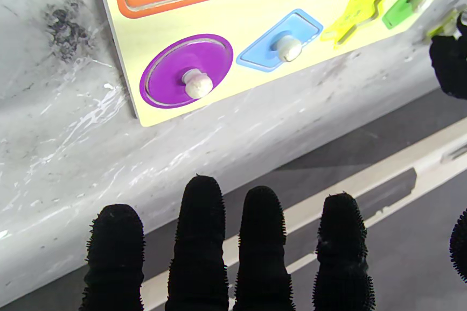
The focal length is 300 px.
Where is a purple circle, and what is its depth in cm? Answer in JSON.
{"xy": [203, 51], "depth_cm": 13.4}
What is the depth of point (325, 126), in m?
0.432
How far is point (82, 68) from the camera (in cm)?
11.3
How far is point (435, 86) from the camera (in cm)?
60.4
